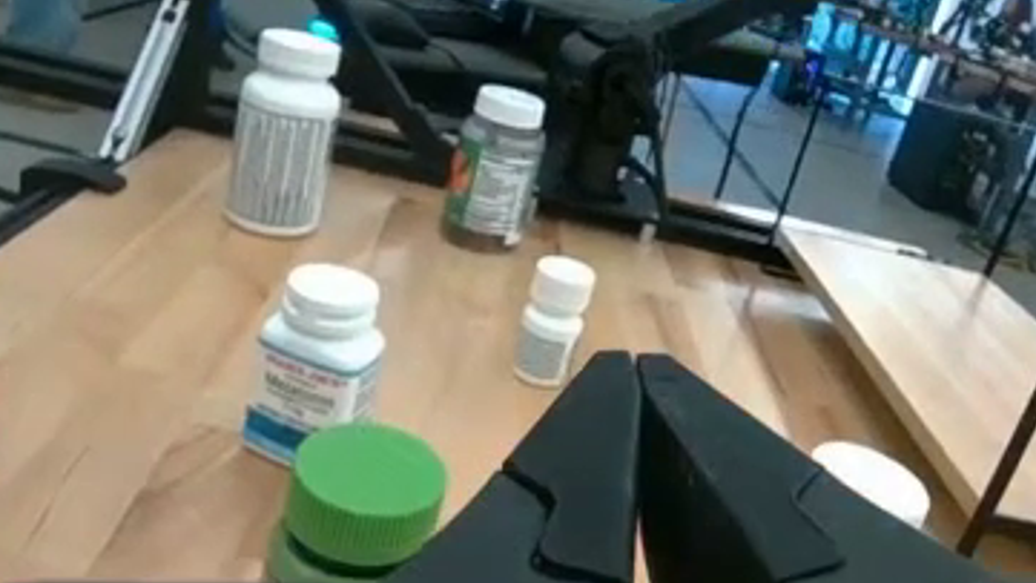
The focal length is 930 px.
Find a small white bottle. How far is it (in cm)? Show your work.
Position in the image: (563, 282)
Endpoints: (536, 382), (569, 260)
Span in the image = √((569 − 536)² + (382 − 260)²) = 126 px
Physical span ≈ 7.3 cm
Depth = focal length × physical span ÷ span in the image = 930 × 7.3 ÷ 126 = 53.9 cm
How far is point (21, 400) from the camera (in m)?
0.402
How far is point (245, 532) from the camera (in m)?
0.360
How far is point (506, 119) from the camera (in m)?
0.667
